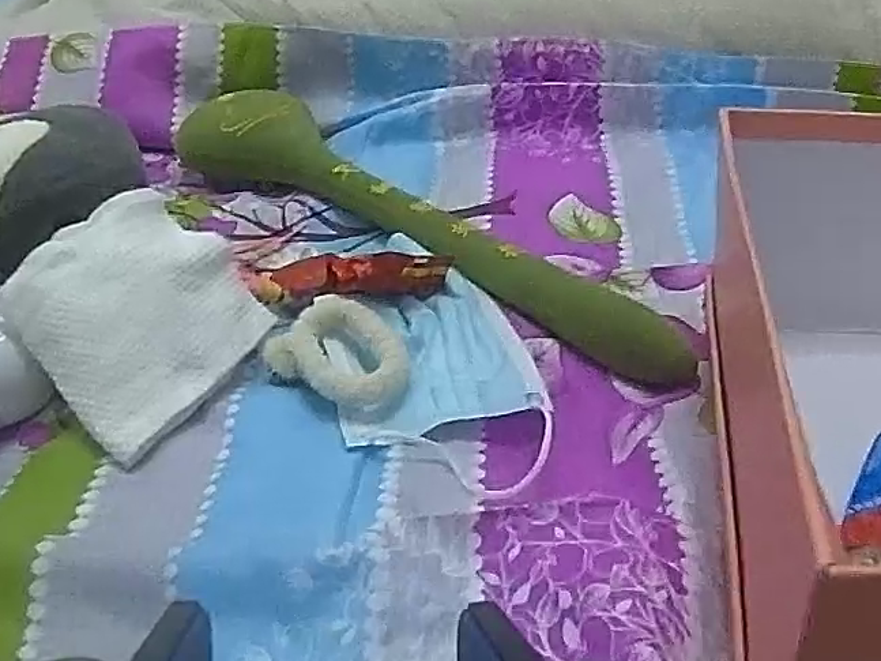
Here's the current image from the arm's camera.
Question: Seen from the camera, which direction should I sweep my arm to get from the long green plush stem at (x=259, y=134) over to the blue face mask at (x=470, y=368): left or right?
Answer: right

Question: Drawing a vertical line through the long green plush stem at (x=259, y=134), how many of the blue face mask at (x=470, y=368) and the long green plush stem at (x=259, y=134) lie strictly to its right in the picture: none or one?
Answer: one

